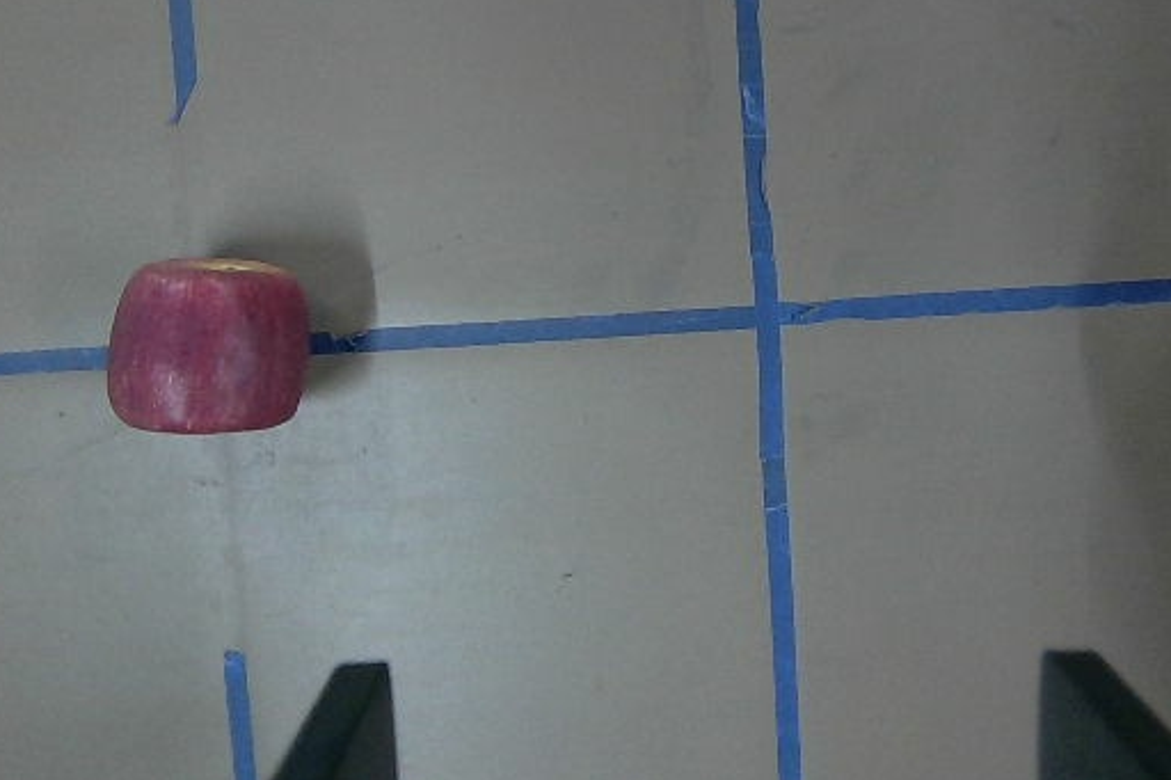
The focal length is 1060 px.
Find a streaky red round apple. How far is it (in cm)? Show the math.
Pixel: (211, 337)
Edges: (208, 259), (208, 433)
Apparent size = 433 − 259 = 174 px
True size ≈ 6.8 cm
Depth = focal length × true size ÷ apparent size = 1060 × 6.8 ÷ 174 = 41.4 cm
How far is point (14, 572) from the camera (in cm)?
47.6
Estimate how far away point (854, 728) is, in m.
0.467
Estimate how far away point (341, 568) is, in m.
0.470
